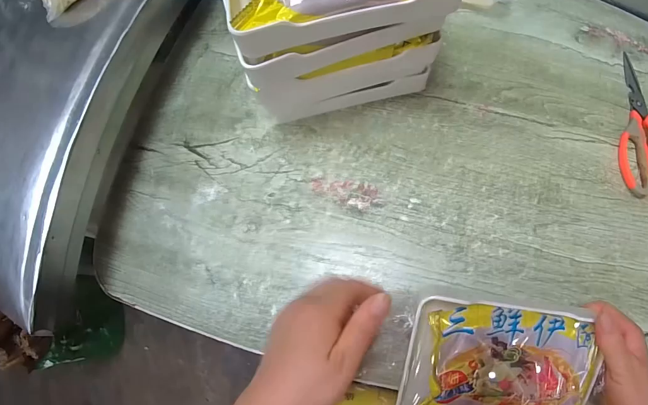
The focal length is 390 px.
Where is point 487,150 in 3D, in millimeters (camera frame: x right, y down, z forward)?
(162, -54, 364)

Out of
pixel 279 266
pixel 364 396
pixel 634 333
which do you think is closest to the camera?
pixel 634 333

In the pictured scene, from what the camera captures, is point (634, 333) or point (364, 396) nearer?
point (634, 333)

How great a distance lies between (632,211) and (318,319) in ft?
1.135

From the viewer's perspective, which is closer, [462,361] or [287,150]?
[462,361]

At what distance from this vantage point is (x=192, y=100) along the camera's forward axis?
1.422 feet

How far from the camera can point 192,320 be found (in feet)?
1.200

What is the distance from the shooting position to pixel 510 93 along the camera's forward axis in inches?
14.82

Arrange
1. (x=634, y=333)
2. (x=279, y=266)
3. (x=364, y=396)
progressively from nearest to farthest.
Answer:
(x=634, y=333) < (x=364, y=396) < (x=279, y=266)

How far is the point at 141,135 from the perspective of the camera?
425 mm

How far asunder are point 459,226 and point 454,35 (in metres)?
0.229

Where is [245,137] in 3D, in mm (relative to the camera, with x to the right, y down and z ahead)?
(-86, -69, 407)

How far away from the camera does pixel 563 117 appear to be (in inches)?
14.21

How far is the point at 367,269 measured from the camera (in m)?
0.351

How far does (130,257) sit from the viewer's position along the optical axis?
0.387 meters

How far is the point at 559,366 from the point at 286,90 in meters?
0.317

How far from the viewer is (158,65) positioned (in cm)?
45.0

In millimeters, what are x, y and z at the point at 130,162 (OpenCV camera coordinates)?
(-233, -48, 420)

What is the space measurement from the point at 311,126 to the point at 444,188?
5.84 inches

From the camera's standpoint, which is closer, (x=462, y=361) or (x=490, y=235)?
(x=462, y=361)

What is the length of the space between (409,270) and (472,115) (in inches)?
6.85

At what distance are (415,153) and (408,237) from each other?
0.085 m

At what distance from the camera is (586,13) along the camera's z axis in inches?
15.62
